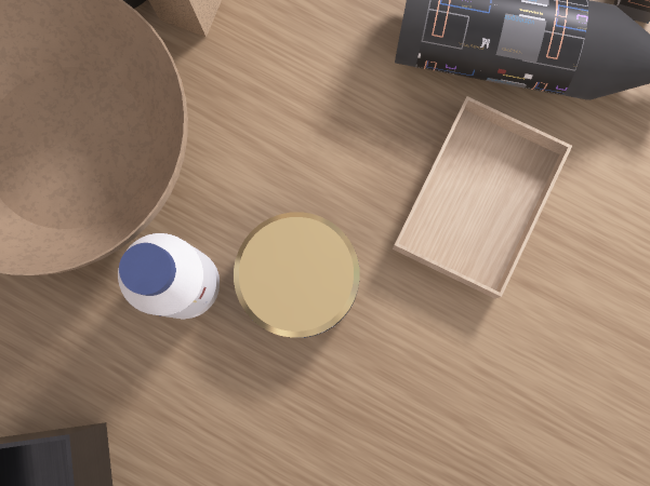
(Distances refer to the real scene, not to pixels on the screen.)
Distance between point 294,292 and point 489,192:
0.16 meters
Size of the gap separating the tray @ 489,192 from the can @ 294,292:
0.03 meters
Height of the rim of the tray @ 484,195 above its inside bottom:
0.02 meters
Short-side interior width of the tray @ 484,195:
0.08 meters
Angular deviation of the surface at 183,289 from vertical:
29 degrees
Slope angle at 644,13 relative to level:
90 degrees
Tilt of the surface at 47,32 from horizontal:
50 degrees
